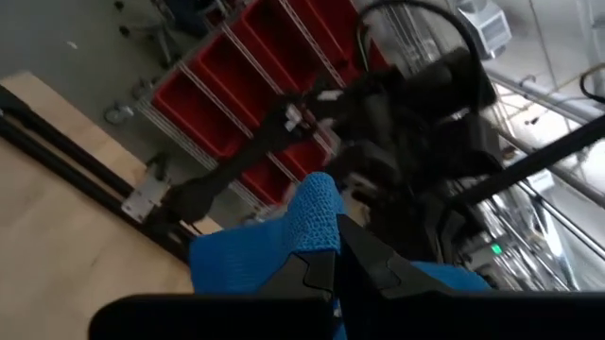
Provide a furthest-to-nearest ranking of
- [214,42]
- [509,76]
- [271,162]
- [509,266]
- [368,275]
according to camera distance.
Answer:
[509,266] → [509,76] → [271,162] → [214,42] → [368,275]

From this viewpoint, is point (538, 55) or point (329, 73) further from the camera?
point (538, 55)

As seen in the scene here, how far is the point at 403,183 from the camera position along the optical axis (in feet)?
0.762

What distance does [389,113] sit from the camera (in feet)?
0.972

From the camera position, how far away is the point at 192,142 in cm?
197.1

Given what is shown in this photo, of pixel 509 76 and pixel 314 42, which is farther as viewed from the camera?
pixel 509 76

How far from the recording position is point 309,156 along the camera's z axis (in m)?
2.418

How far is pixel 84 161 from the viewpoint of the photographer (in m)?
0.613

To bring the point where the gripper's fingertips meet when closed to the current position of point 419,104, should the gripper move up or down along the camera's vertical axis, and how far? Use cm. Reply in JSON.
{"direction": "up", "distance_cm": 8.2}

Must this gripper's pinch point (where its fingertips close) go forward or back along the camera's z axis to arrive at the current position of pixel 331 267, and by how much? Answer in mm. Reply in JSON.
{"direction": "back", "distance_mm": 43}

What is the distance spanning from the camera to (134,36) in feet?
8.532

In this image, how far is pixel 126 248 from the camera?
0.596 meters

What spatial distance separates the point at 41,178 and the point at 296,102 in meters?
0.472

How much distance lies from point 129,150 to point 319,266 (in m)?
2.016

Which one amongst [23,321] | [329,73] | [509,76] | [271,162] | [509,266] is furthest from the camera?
[509,266]

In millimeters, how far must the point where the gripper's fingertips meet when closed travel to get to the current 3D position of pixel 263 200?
2183

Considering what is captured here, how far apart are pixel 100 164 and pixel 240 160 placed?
308mm

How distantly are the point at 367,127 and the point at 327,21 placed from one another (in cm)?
188.8

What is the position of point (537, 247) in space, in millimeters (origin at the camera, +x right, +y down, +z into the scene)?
(3422, 1108, 4443)

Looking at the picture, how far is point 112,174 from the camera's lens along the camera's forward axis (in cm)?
65.0

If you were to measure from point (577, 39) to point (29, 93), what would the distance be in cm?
362.6

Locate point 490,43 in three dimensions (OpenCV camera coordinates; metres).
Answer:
(2.013, -1.396, 3.282)

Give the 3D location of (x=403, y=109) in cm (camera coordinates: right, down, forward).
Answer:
(9.7, -6.2, 29.9)

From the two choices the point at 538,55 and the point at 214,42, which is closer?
the point at 214,42

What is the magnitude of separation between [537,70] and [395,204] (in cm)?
401.3

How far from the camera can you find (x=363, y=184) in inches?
8.76

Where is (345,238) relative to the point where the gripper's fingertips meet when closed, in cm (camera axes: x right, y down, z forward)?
(0.1, -0.1, -2.8)
